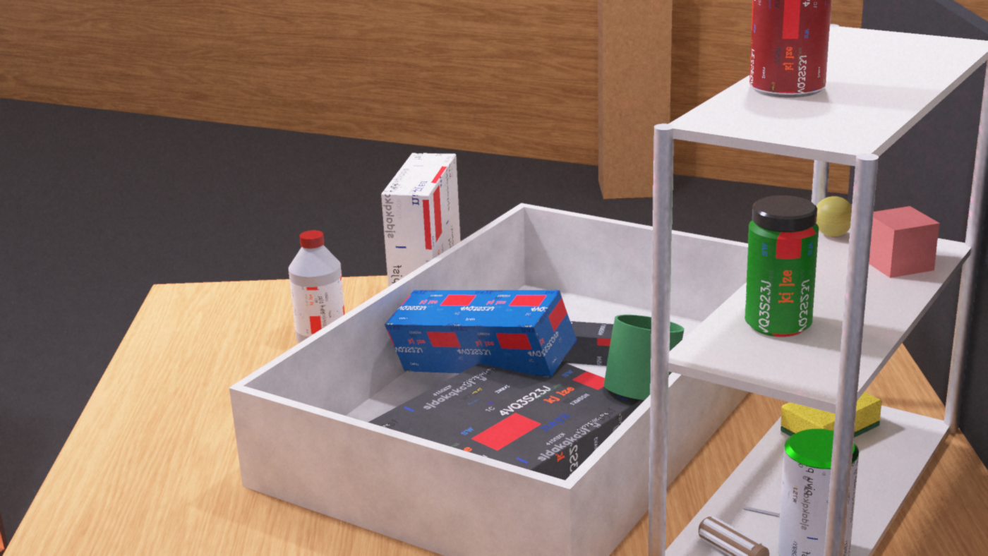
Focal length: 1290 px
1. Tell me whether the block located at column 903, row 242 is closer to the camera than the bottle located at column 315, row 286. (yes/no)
yes
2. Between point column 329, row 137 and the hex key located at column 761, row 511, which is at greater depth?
point column 329, row 137
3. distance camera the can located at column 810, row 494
1.16 m
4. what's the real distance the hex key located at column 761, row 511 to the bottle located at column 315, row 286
0.65 m
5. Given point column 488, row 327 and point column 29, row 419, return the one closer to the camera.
point column 488, row 327
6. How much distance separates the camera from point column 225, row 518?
1.33 m
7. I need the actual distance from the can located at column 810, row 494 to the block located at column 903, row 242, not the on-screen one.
0.28 m
